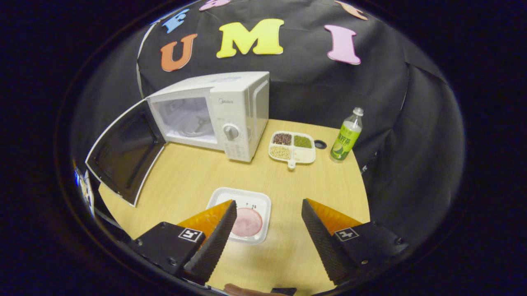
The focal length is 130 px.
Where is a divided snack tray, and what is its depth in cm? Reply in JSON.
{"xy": [302, 155], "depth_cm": 42.7}
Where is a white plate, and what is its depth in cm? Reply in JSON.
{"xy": [255, 200], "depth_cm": 31.0}
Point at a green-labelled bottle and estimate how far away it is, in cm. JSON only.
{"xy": [352, 124], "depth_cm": 30.8}
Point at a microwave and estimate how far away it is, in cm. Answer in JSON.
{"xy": [222, 107], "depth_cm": 26.6}
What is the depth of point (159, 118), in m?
0.394
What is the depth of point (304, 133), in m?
0.549
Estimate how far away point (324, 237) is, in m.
0.070
